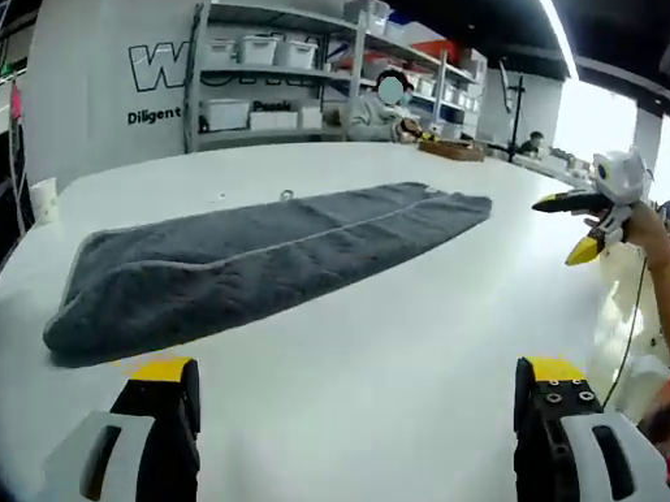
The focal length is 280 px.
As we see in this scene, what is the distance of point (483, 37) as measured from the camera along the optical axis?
317.7cm

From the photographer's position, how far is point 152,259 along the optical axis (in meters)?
0.269

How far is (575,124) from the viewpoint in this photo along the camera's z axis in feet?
10.912

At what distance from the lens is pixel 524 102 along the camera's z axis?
4.058 metres

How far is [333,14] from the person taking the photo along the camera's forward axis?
2.336 meters

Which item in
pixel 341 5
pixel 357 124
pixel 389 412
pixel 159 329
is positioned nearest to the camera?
pixel 389 412

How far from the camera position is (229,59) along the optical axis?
1.710 metres

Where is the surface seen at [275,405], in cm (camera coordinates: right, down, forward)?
(-4.1, 10.1, 15.8)

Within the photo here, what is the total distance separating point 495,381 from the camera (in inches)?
6.83

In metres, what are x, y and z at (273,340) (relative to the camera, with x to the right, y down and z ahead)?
(-0.049, 0.071, 0.209)

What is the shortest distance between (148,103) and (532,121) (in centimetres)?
626.5

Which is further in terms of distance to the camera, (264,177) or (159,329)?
(264,177)

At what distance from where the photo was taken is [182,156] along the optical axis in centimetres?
85.2

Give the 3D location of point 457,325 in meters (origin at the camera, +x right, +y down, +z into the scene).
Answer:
(0.113, 0.071, 0.233)

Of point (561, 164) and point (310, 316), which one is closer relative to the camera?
point (310, 316)

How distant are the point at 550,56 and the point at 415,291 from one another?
18.878 feet

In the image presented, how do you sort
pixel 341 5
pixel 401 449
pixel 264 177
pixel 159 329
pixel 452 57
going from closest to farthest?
pixel 401 449 → pixel 159 329 → pixel 264 177 → pixel 341 5 → pixel 452 57

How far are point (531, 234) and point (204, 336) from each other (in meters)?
0.564

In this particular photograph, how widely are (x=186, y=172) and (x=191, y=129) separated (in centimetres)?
143.5

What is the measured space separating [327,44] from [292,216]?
3096mm

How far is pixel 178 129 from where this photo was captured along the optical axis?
209.0cm

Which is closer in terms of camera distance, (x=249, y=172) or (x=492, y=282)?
(x=492, y=282)

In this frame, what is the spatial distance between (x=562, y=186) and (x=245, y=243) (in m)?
1.689
